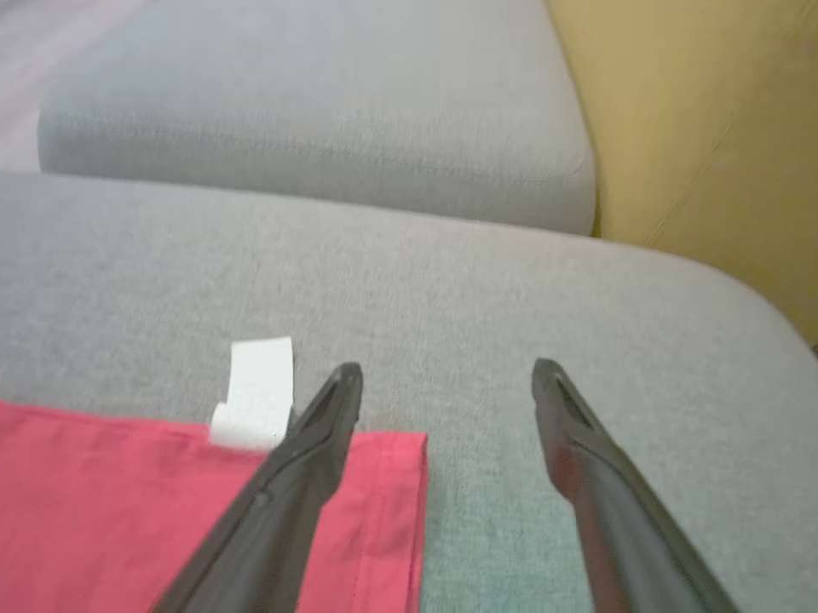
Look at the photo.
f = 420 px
Question: Do you know how wide the white tag at (256,391) is? Reply in plain English.
Answer: The white tag at (256,391) has a width of 2.8 centimetres.

Question: Say which is more distant from the camera: the white tag at (256,391) or the yellow cushion at (746,128). Reply in plain English.
Answer: Measured from the camera, the farther of the white tag at (256,391) and the yellow cushion at (746,128) is the yellow cushion.

Question: What's the 3D distance the white tag at (256,391) to the yellow cushion at (746,128)? Reply in plain English.
Answer: The actual distance between the white tag at (256,391) and the yellow cushion at (746,128) is close to 37.4 centimetres.

